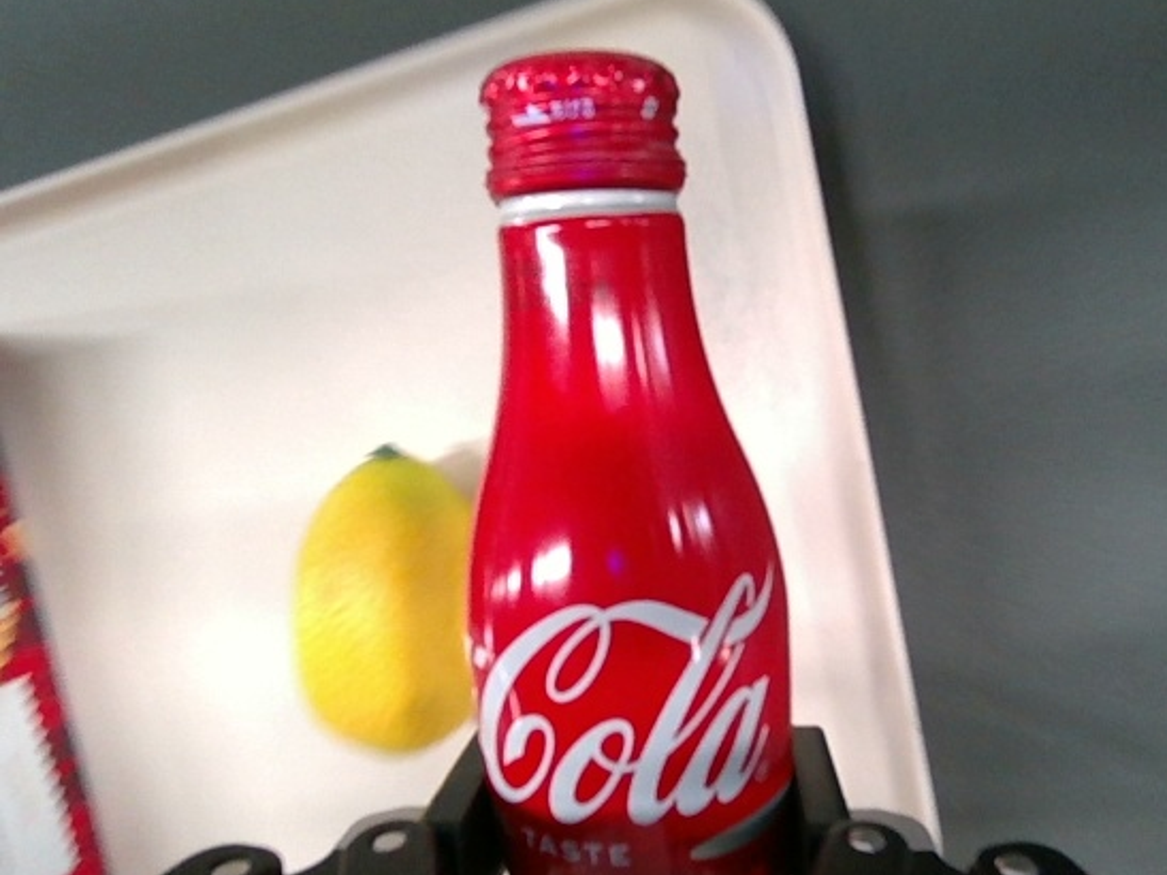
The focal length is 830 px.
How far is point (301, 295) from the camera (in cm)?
25.1
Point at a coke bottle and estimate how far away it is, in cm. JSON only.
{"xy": [619, 609], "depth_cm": 10.3}
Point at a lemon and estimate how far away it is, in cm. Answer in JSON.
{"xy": [380, 605], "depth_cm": 20.3}
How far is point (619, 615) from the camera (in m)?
0.104
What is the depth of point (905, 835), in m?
0.107
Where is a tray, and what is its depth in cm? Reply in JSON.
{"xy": [854, 504], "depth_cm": 22.5}
